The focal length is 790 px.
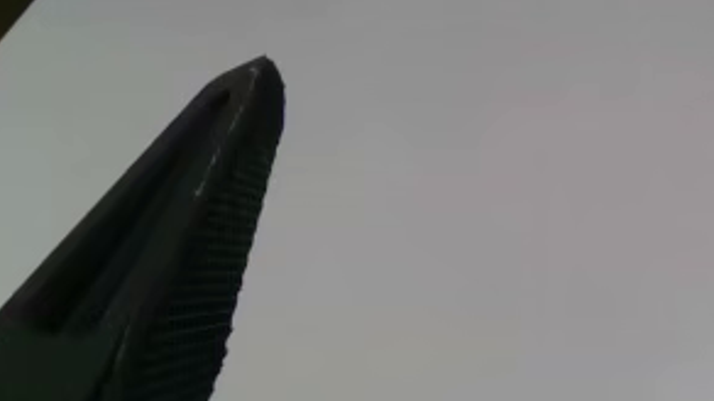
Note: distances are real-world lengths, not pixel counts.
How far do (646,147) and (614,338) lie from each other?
9.4 centimetres

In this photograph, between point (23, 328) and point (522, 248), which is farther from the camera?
point (522, 248)

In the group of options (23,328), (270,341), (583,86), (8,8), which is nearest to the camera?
(23,328)

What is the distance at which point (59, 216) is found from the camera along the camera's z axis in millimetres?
342

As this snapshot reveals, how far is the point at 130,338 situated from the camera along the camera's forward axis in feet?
0.27

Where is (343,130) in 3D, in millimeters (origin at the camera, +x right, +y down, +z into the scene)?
(-5, -31, 350)

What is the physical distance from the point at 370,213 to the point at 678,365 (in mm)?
127

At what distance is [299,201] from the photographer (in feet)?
1.06

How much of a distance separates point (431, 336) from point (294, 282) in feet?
0.18

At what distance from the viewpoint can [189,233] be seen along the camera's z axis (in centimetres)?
9.2

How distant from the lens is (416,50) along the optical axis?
0.38 metres

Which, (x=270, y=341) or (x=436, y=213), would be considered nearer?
(x=270, y=341)

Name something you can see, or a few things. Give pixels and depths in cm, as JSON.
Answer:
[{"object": "bench", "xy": [570, 121], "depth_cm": 32.9}]

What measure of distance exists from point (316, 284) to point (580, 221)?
0.10 m

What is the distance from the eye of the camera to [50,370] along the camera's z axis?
0.08 meters

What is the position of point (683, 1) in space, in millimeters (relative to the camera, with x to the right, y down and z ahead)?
(167, -102, 378)

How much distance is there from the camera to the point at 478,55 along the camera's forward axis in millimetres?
372

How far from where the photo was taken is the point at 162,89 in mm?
392
